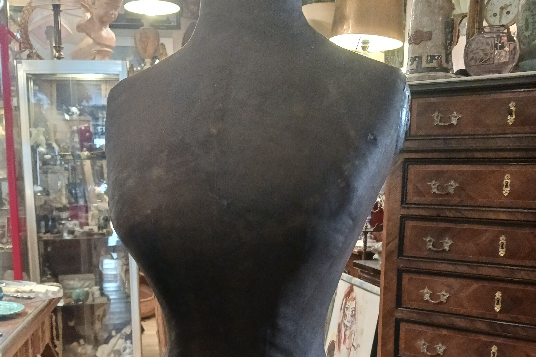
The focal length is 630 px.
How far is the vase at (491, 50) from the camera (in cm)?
180.2
